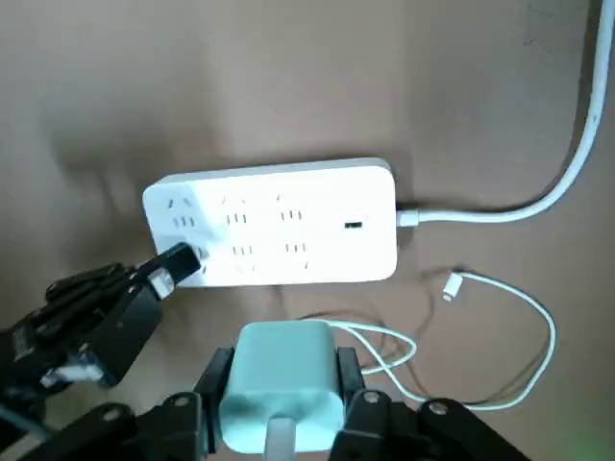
Please work out how wide the power strip is. Answer in a sentence. The power strip is approximately 8.9 cm in width.
Looking at this picture, how long is the power strip? Answer in a sentence. The longest side of the power strip is approximately 18.1 cm.
